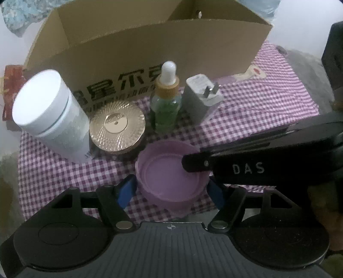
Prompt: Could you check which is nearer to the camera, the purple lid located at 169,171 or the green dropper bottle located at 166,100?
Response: green dropper bottle

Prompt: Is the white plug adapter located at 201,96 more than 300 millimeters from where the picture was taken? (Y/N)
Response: N.

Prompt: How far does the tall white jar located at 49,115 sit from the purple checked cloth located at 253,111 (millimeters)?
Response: 235

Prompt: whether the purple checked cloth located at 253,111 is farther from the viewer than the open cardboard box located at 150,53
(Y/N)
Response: Y.

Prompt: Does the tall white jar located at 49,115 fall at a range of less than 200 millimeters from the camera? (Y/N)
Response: Y.

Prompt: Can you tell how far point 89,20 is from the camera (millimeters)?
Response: 214

